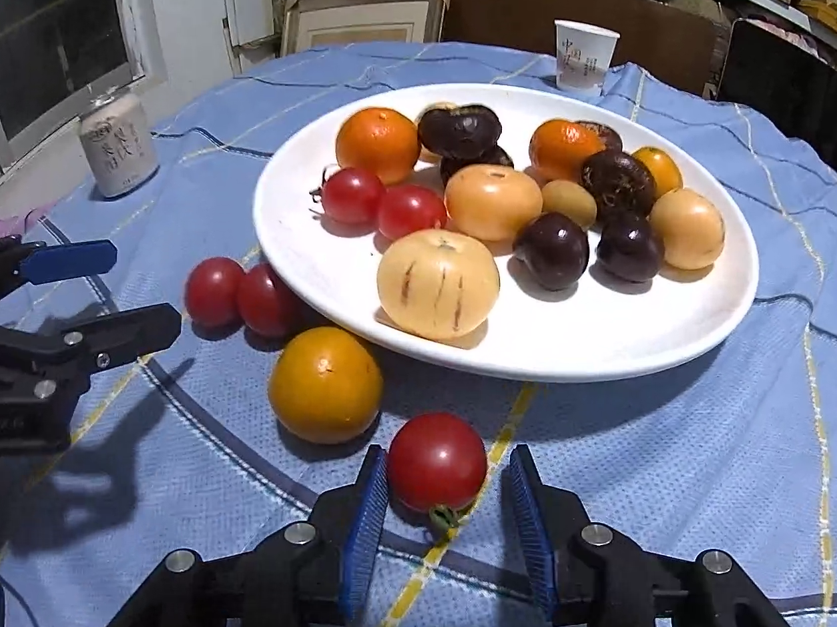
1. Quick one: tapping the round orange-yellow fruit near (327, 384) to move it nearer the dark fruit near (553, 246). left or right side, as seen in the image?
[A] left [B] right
[A]
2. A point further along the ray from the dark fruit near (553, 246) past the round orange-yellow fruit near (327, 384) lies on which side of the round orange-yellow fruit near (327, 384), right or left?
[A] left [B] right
[A]
